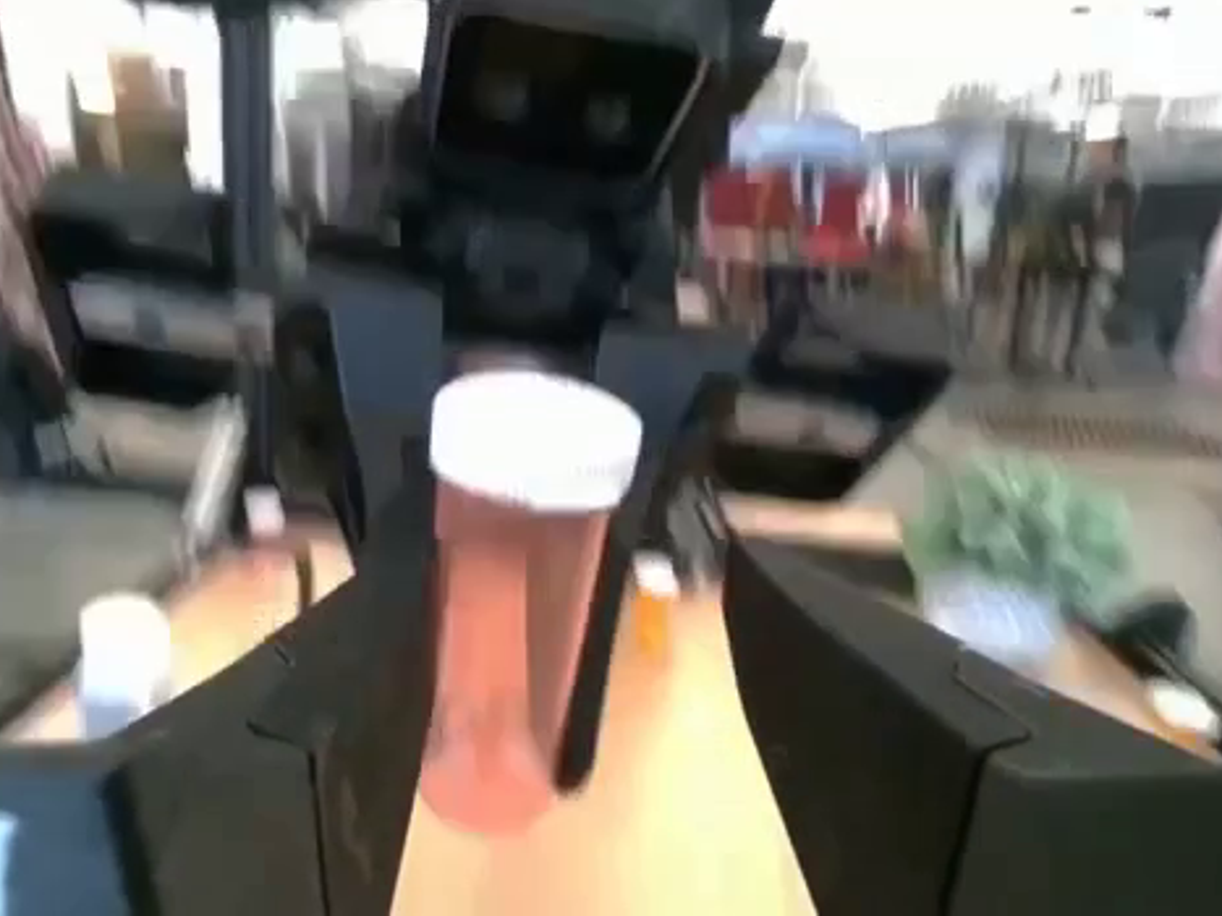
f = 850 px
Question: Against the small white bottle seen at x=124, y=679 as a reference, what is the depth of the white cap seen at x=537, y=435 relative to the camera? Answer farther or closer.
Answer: closer

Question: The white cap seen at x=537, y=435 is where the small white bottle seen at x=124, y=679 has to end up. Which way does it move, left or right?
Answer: right

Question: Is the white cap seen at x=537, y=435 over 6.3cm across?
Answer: no

